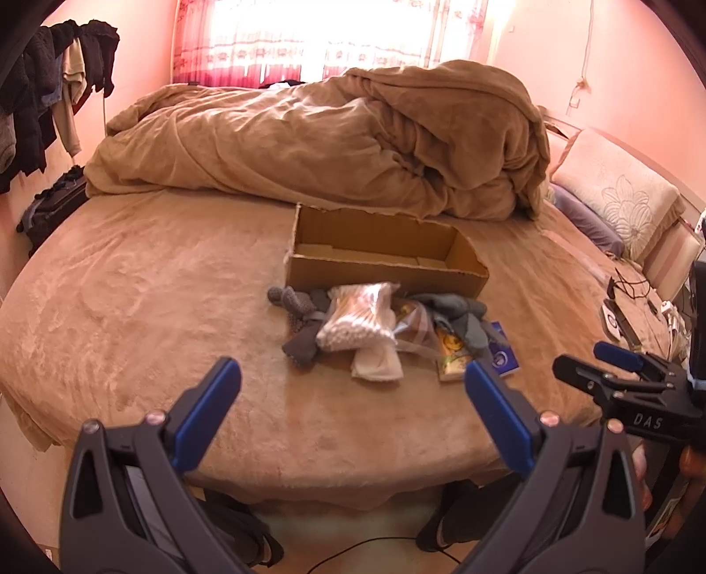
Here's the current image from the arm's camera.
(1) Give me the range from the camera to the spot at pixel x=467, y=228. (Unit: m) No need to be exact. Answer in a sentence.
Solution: In camera coordinates, the spot at pixel x=467, y=228 has a depth of 0.57 metres.
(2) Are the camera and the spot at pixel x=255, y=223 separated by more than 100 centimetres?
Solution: Nope.
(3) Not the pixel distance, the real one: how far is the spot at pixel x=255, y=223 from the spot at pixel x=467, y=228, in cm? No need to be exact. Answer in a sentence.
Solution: The spot at pixel x=255, y=223 and the spot at pixel x=467, y=228 are 45 centimetres apart.
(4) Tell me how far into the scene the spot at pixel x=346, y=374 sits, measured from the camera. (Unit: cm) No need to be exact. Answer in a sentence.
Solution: The spot at pixel x=346, y=374 sits 27 centimetres from the camera.
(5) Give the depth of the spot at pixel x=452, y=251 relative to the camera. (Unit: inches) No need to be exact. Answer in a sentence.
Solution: The spot at pixel x=452, y=251 lies at roughly 16 inches from the camera.
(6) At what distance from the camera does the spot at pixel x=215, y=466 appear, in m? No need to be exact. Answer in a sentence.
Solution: In camera coordinates, the spot at pixel x=215, y=466 has a depth of 0.18 metres.
